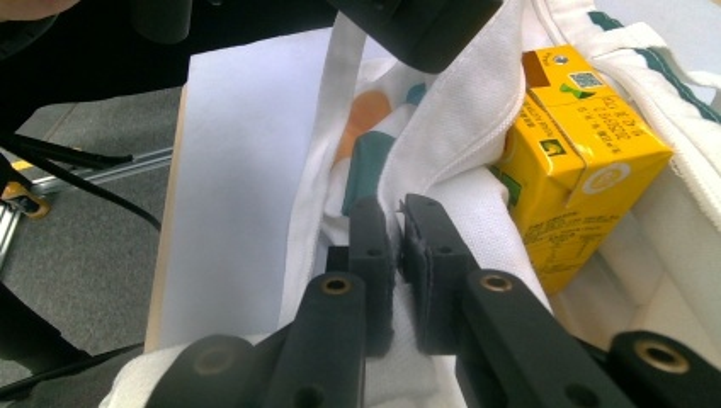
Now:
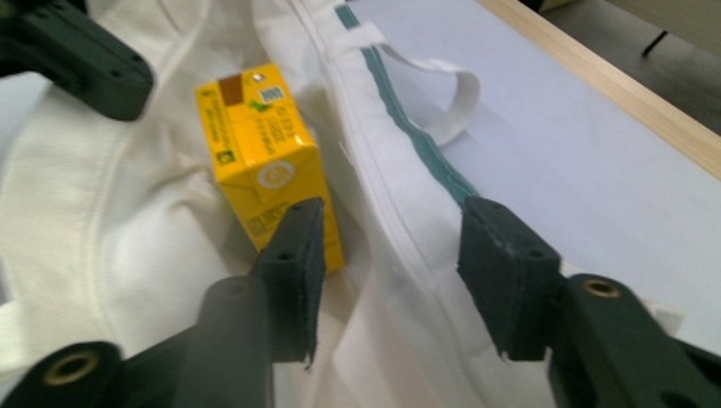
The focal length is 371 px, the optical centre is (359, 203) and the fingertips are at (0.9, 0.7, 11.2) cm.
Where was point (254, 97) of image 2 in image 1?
[564, 81]
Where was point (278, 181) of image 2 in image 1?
[600, 185]
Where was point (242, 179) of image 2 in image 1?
[572, 176]
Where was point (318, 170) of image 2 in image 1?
[645, 182]
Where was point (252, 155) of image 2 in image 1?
[590, 150]
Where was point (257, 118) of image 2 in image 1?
[579, 105]
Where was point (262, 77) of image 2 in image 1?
[566, 60]
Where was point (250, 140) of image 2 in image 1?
[581, 131]
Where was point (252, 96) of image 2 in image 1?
[561, 79]
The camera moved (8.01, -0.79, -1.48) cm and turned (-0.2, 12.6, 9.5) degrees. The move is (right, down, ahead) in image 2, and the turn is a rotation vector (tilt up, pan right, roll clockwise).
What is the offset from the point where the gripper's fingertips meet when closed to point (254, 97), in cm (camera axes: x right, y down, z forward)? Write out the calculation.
Match in image 1: (564, 81)
Lens distortion: small
Corrected for the turn = (564, 81) rotated by (0.2, -12.6, -9.5) degrees = (448, 67)
Parallax in x = 448 - 254 = 194 px
Pixels from centre = 448 - 359 = 89 px
Depth = (focal length × move right - pixels from centre × move ahead) / parallax = (371 × 8.01 - 89 × (-1.48)) / 194 = (2971.71 - (-131.72)) / 194 = 3103.43 / 194 = 16.0 cm
Right of the camera = (x - centre x) × depth / focal length = (254 - 359) × 16.0 / 371 = -4.5 cm
Down from the camera = (y - centre y) × depth / focal length = (97 - 203) × 16.0 / 371 = -4.6 cm
From the fingertips = (right, down, depth) - fingertips = (-4.5, -4.6, 16.0) - (0.9, 0.7, 11.2) = (-5.4, -5.3, 4.8) cm
Between the fingers? no
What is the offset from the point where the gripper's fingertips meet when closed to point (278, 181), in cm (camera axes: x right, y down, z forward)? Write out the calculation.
Match in image 1: (600, 185)
Lens distortion: small
Corrected for the turn = (600, 185) rotated by (0.2, -12.6, -9.5) degrees = (492, 157)
Parallax in x = 492 - 278 = 214 px
Pixels from centre = 492 - 359 = 133 px
Depth = (focal length × move right - pixels from centre × move ahead) / parallax = (371 × 8.01 - 133 × (-1.48)) / 214 = (2971.71 - (-196.84)) / 214 = 3168.55 / 214 = 14.8 cm
Right of the camera = (x - centre x) × depth / focal length = (278 - 359) × 14.8 / 371 = -3.2 cm
Down from the camera = (y - centre y) × depth / focal length = (181 - 203) × 14.8 / 371 = -0.9 cm
From the fingertips = (right, down, depth) - fingertips = (-3.2, -0.9, 14.8) - (0.9, 0.7, 11.2) = (-4.1, -1.6, 3.6) cm
Between the fingers? no
